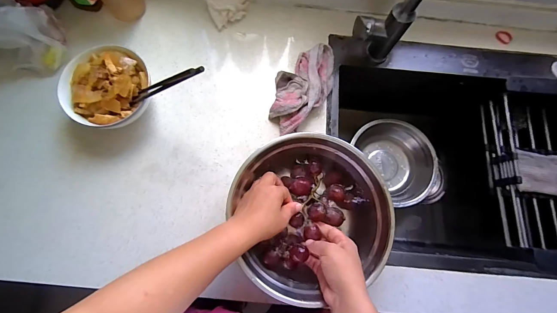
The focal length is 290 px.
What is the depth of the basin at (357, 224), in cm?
47.6
